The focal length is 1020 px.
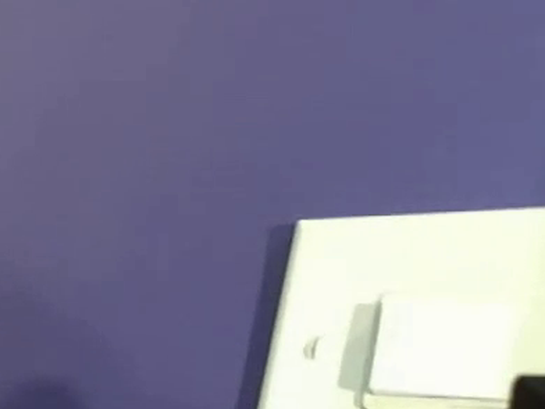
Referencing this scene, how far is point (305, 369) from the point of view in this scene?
27.7 cm

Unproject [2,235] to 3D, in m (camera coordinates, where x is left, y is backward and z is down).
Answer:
(0.098, -0.364, 0.011)

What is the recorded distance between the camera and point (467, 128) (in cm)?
30.2

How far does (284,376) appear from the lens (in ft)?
0.914

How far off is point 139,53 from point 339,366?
6.31 inches

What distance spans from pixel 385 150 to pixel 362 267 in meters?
0.040

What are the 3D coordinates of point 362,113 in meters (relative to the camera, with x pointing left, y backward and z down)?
(-0.025, -0.321, -0.027)

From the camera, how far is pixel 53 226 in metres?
0.354

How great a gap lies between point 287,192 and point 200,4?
0.099 metres

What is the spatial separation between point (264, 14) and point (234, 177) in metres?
0.065

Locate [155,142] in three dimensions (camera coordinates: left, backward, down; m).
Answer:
(0.040, -0.353, -0.021)

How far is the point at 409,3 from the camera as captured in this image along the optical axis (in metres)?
0.336

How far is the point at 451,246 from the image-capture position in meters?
0.279

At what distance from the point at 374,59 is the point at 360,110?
0.019 metres

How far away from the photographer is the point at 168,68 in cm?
37.0

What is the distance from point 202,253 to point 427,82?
8.1 centimetres

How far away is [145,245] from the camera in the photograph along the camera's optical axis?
0.330 meters

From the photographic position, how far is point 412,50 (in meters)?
0.325
